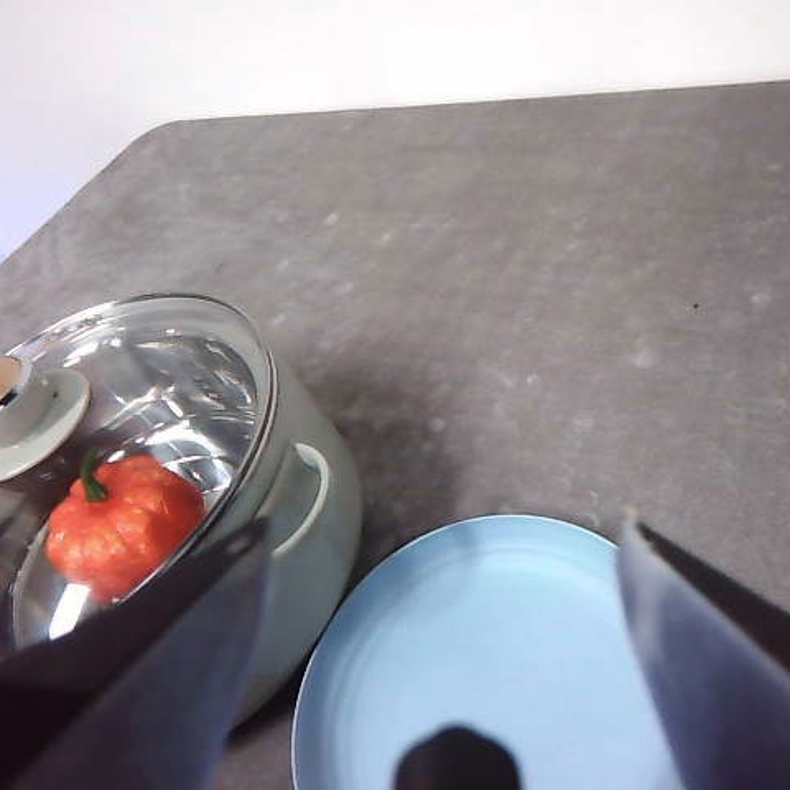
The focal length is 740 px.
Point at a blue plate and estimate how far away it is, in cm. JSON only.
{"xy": [486, 629], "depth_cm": 39.9}
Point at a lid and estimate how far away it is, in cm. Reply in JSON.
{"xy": [178, 374], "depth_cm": 47.2}
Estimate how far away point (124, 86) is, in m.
0.993
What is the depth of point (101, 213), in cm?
88.8
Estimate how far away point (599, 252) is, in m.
0.571
